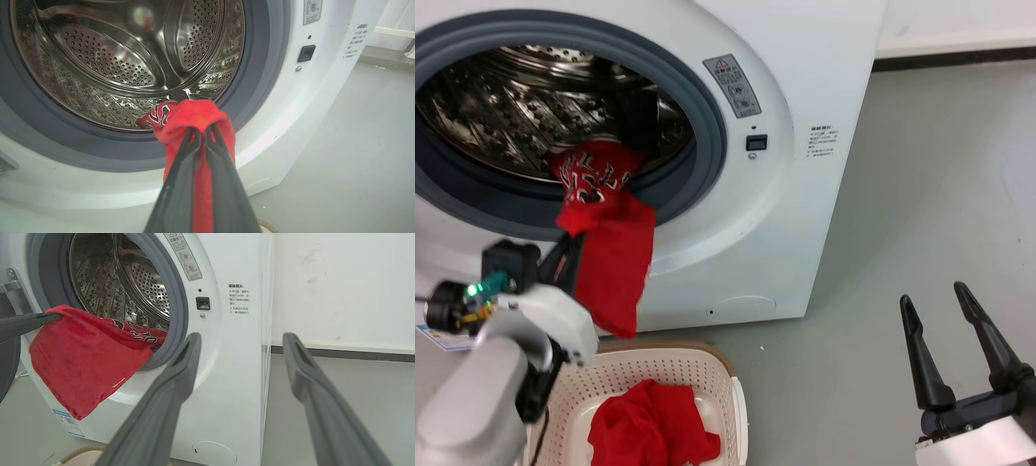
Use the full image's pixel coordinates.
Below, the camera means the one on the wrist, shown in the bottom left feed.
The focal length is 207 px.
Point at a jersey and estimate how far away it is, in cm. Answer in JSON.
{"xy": [84, 363], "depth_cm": 30.4}
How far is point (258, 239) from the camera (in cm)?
26.5
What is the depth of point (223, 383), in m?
0.388
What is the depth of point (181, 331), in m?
0.376
